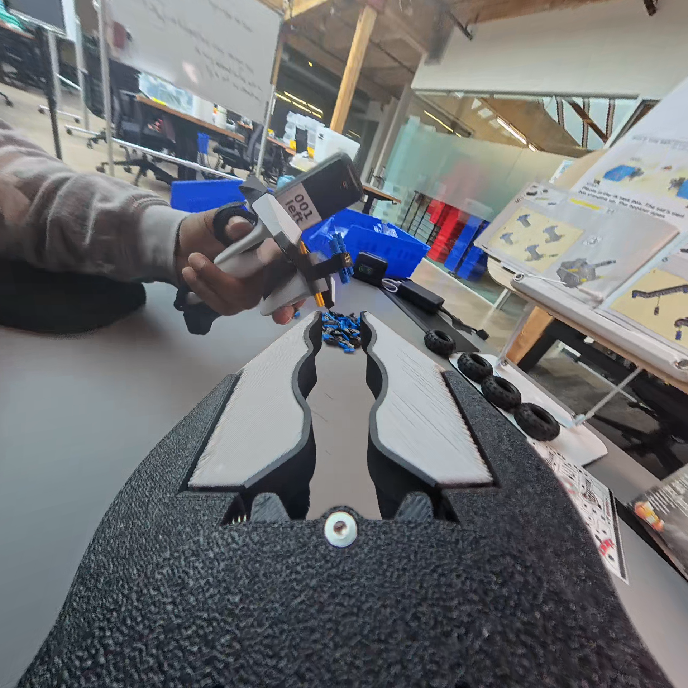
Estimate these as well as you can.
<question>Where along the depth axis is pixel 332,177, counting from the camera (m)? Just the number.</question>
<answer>0.27</answer>
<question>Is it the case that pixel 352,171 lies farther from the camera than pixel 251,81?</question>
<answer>no</answer>
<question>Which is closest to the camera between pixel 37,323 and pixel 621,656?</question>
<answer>pixel 621,656</answer>
